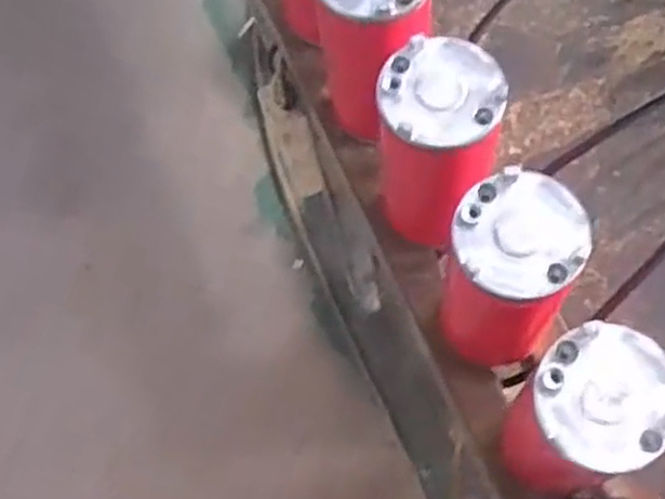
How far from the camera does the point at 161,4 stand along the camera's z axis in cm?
182.6

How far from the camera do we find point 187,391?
1840mm

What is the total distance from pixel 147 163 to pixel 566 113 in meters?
1.225

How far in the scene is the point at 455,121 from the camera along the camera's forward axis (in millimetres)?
457

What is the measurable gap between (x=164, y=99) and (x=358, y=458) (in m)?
0.895

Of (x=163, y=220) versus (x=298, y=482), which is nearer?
(x=298, y=482)

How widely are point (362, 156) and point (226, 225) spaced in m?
1.111

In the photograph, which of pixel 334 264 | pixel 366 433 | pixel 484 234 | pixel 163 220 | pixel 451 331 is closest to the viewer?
pixel 484 234

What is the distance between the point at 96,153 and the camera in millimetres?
1731

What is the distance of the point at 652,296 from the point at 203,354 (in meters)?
1.365

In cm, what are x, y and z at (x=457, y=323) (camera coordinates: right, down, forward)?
(9.2, 5.3, 56.8)

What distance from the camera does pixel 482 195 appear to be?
44.6 cm

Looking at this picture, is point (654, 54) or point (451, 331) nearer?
point (451, 331)

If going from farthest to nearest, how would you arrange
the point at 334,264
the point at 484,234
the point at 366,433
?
the point at 334,264 → the point at 366,433 → the point at 484,234

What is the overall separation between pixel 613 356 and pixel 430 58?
0.208 m

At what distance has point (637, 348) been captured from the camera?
40.2cm

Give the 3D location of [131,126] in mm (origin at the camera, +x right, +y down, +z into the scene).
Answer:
(-417, -263, 1768)

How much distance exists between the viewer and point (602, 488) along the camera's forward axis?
0.535m

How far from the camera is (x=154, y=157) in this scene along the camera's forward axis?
173.6cm

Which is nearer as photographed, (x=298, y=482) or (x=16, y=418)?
(x=298, y=482)

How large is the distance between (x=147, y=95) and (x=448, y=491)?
1.051 metres

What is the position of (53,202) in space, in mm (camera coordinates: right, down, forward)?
(-545, -95, 1693)

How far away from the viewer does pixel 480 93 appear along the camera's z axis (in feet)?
1.516
